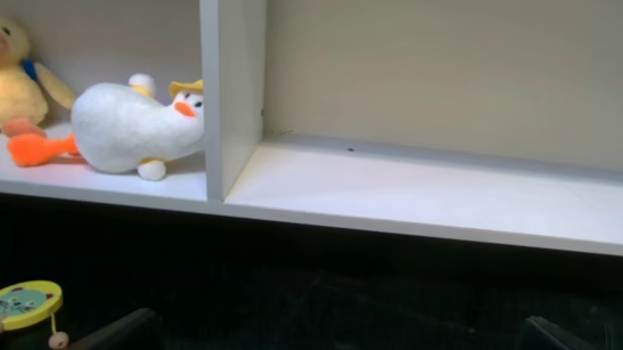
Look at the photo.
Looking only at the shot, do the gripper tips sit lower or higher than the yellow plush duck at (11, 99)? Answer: lower
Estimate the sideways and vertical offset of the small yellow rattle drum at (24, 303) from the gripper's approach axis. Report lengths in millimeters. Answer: left: 244 millimeters, down: 127 millimeters
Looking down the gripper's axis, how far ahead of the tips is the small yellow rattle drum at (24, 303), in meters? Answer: about 0.135 meters
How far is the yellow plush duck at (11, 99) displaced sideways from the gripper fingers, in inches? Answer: left: 12.4 inches
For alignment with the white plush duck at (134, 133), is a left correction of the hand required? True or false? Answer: true
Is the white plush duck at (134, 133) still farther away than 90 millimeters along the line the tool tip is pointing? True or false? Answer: true
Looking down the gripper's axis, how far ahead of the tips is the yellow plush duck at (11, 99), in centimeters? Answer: about 27.4 centimeters
